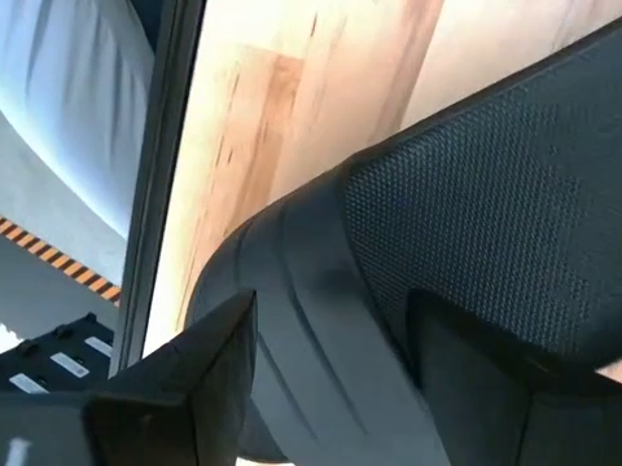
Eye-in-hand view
Need depth of the spot at pixel <131, 153> from the camera.
A) 16.9 centimeters
B) 34.9 centimeters
C) 50.1 centimeters
D) 24.3 centimeters
C

Give me the range from the camera to the spot at pixel <232, 401>.
A) 33.6 centimeters
B) 16.3 centimeters
C) 7.9 centimeters
C

From the camera, how far is the spot at pixel <553, 96>?
A) 7.3 centimeters
B) 11.1 centimeters
B

How far back from the lens is the spot at pixel <36, 266>?
A) 301.0 centimeters
B) 164.1 centimeters
B

